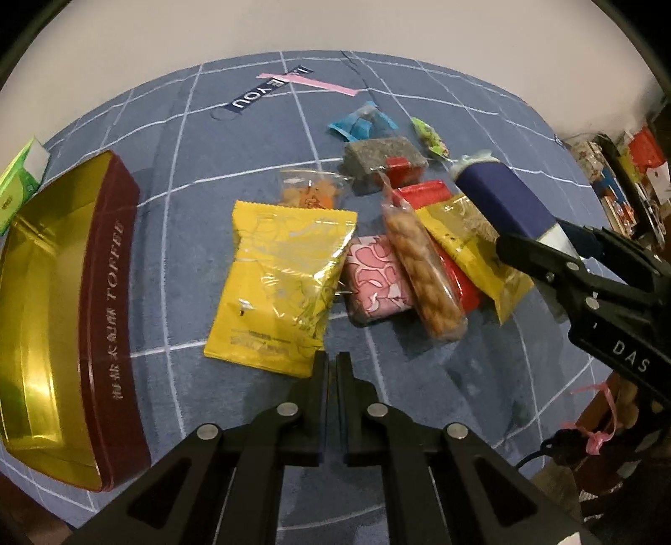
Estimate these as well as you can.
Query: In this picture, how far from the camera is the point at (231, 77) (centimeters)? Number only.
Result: 23.3
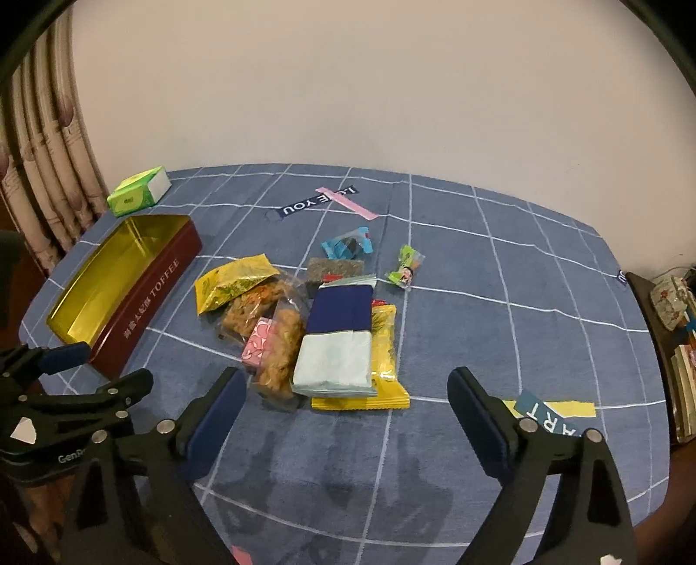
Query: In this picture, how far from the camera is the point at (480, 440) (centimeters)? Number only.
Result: 7.2
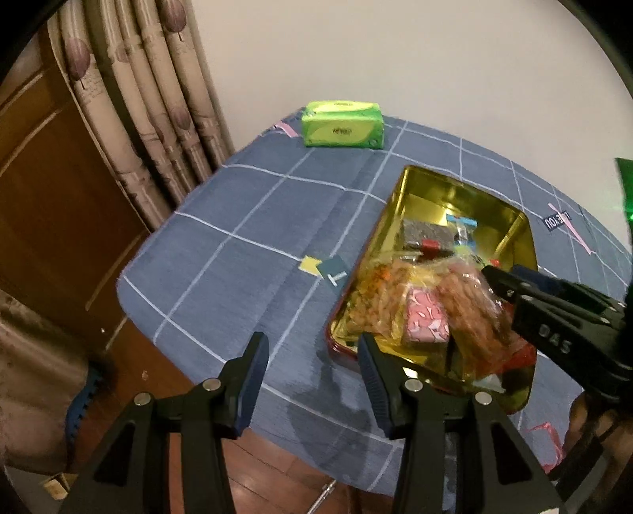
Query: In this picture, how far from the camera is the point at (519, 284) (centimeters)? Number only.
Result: 11.4
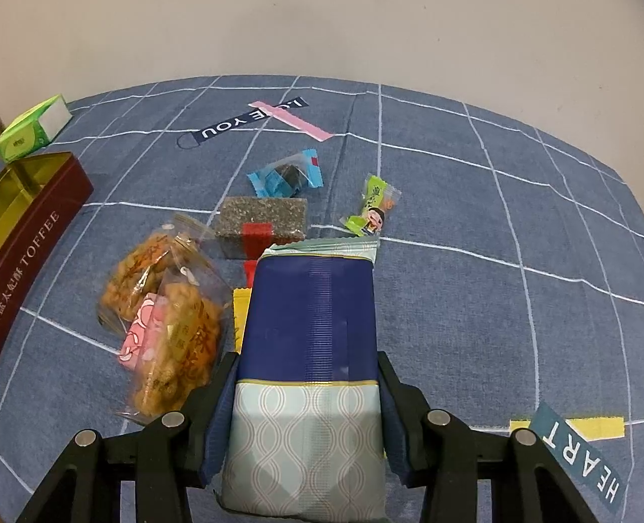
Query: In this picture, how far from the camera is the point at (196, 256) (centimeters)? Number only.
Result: 19.8
